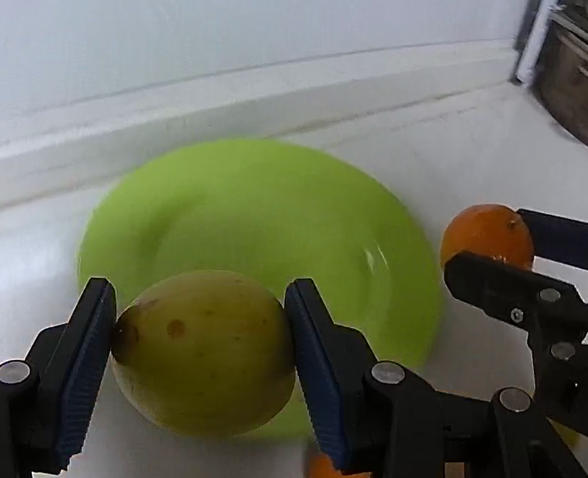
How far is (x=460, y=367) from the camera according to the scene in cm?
25.9

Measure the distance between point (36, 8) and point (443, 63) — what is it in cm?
40.9

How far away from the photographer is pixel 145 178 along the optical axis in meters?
0.288

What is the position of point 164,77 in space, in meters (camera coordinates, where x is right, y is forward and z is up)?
(-0.091, 0.293, 0.115)

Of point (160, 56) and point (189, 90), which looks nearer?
point (160, 56)

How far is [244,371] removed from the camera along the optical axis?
0.314 feet

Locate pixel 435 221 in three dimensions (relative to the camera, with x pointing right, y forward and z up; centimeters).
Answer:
(11.4, 34.3, 1.1)

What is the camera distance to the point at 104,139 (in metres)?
0.285

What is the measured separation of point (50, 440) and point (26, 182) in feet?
0.876

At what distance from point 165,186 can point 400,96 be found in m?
0.273

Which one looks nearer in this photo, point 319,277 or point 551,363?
point 551,363

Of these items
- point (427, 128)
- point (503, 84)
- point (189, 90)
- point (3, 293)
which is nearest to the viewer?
point (3, 293)

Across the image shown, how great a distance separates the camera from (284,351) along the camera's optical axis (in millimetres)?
105

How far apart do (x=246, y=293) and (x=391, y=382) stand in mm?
42

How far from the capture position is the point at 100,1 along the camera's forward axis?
0.738 ft

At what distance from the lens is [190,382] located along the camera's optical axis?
93 mm

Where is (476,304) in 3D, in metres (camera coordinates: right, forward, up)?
(0.066, 0.149, -0.024)

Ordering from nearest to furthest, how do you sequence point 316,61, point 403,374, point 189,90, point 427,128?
point 403,374 < point 189,90 < point 316,61 < point 427,128

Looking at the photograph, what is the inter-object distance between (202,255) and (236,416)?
0.602 feet

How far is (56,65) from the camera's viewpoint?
9.37 inches

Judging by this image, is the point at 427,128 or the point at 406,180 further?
the point at 427,128

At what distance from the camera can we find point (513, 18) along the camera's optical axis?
0.499 metres
